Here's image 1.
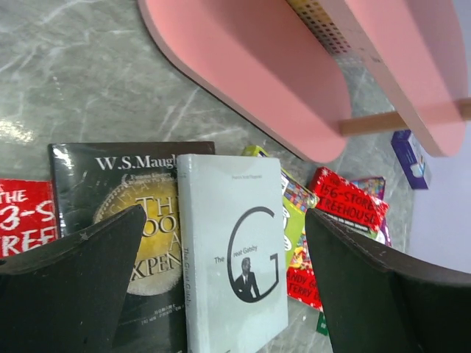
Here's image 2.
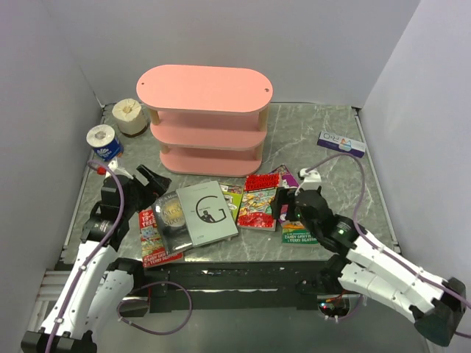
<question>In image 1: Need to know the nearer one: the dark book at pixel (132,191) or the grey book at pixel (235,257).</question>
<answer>The dark book is closer to the camera.</answer>
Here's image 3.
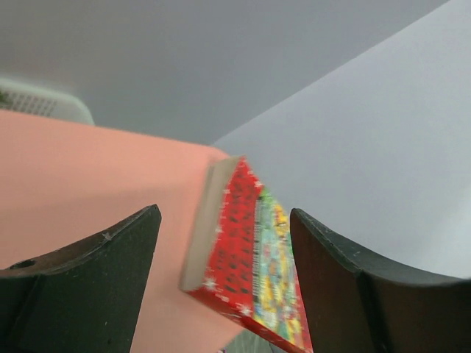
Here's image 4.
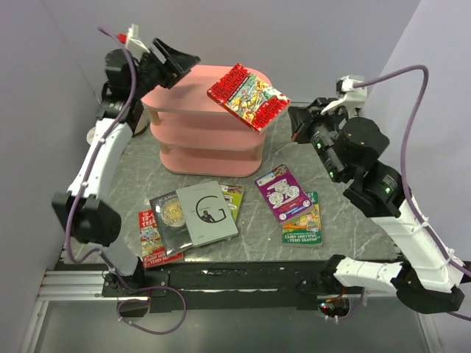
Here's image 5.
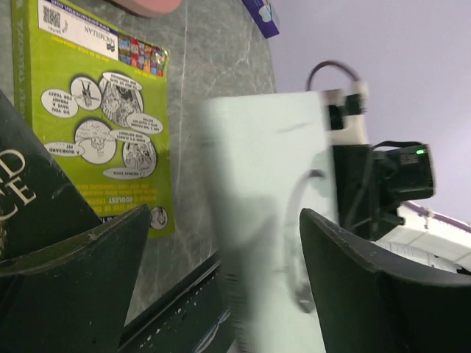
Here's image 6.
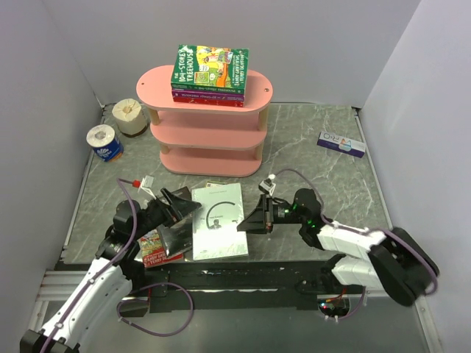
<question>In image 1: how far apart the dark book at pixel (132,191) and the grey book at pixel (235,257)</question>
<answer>Somewhere around 12.2 cm.</answer>
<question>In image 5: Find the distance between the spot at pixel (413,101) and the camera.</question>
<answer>68.9 cm, roughly.</answer>
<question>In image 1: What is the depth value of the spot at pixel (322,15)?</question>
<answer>It's about 40.2 cm away.</answer>
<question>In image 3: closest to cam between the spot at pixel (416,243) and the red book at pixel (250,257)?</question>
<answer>Closer: the red book at pixel (250,257)</answer>
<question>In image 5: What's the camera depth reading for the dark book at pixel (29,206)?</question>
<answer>I'd estimate 17.0 cm.</answer>
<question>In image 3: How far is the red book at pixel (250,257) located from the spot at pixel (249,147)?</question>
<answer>Best guess: 67.7 cm.</answer>
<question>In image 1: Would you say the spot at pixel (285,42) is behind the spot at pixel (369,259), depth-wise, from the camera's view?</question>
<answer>yes</answer>
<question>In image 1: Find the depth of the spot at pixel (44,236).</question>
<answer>The depth is 22.4 cm.</answer>
